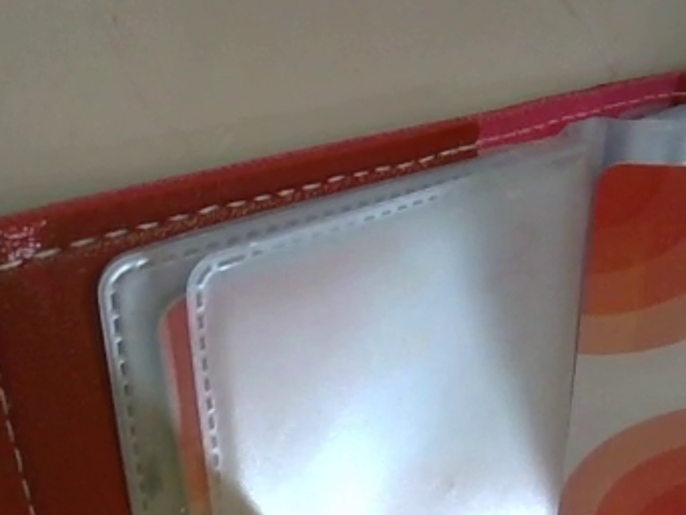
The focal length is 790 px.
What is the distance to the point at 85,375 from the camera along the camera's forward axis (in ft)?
0.213

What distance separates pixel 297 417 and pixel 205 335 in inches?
0.60

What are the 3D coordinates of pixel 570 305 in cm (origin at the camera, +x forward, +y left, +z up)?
(10.8, -3.1, -0.7)

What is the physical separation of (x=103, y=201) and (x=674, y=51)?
88mm

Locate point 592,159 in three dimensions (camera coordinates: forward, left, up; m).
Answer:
(0.102, -0.031, 0.012)

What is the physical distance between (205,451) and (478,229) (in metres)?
0.039

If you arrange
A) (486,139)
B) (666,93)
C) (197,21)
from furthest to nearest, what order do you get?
(666,93), (486,139), (197,21)

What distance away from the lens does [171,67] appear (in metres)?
0.069

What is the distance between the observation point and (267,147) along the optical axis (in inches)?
3.05

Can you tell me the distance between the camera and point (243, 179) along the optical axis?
0.244 feet

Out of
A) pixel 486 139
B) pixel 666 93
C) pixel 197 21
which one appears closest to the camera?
pixel 197 21

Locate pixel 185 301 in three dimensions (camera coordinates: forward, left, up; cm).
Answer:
(6.8, 1.4, -0.4)

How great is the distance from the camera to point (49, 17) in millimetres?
62

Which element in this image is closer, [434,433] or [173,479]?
[173,479]

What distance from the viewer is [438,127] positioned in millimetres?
89

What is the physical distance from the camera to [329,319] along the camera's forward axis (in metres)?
0.079

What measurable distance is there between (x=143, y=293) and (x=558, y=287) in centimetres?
5.9

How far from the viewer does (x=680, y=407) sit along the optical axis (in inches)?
4.28

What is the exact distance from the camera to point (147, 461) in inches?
2.74

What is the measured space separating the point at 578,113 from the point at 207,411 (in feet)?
0.201

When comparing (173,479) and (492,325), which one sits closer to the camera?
(173,479)

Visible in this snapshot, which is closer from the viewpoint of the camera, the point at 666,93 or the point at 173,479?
the point at 173,479

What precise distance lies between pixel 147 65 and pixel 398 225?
1.15 inches
